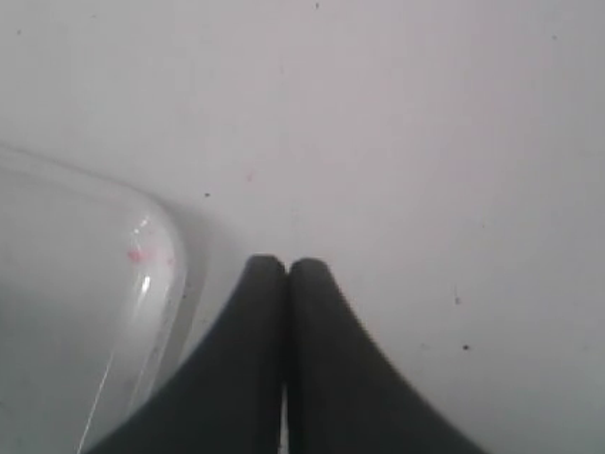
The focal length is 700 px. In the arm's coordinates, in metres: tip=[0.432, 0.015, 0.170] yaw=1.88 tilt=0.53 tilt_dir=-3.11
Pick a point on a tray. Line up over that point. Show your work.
Tray: pixel (141, 244)
Going straight down, the gripper lands at: (210, 267)
Error right in the picture ≈ -0.027 m
Error up in the picture ≈ 0.009 m
Picture right, in the arm's axes = (cos(yaw), sin(yaw)) = (cos(1.88), sin(1.88)) = (-0.304, 0.953)
Picture up, in the arm's axes = (-sin(yaw), cos(yaw)) = (-0.953, -0.304)
Move = error right × picture right + error up × picture up = -0.027 × (-0.304, 0.953) + 0.009 × (-0.953, -0.304) = (0.000, -0.028) m
Goal = tip + move = (0.432, 0.015) + (0.000, -0.028) = (0.432, -0.013) m
Distance to move = √(0.000² + (-0.028)²) = 0.028 m
Lined up before the move (within 0.02 m)? 0.028 ≥ 0.02, so no
